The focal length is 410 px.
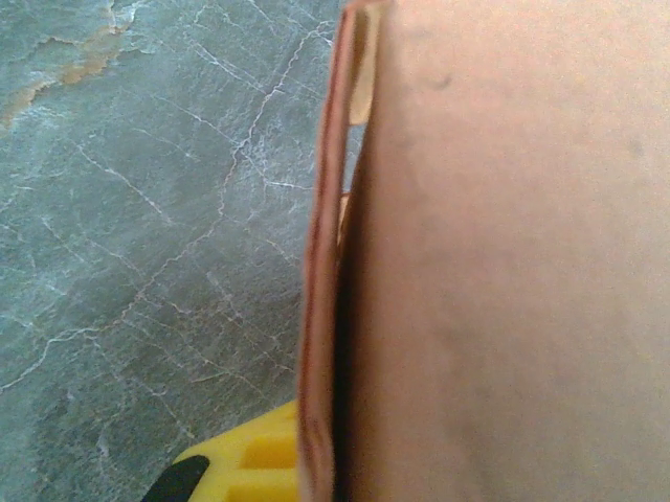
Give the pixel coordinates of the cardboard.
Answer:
(503, 261)

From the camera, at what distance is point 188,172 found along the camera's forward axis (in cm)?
11.6

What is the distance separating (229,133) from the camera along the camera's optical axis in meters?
0.122

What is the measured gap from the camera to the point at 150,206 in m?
0.111

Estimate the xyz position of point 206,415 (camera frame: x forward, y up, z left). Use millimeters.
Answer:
(110, -44, 33)

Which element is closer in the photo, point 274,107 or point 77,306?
point 77,306

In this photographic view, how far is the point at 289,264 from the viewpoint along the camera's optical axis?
0.124 metres

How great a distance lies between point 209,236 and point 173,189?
1.6 centimetres

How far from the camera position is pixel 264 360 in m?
0.118

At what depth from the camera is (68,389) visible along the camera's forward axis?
0.099 m

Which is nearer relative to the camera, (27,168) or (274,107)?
(27,168)

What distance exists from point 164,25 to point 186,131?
0.032 m

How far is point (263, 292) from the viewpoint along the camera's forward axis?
120 millimetres

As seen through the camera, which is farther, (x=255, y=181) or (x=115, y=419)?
(x=255, y=181)

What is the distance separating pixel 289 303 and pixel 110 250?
5.0 cm

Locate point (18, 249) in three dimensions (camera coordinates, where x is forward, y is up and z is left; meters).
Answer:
(0.098, 0.001, 0.075)

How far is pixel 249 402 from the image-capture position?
0.115 meters
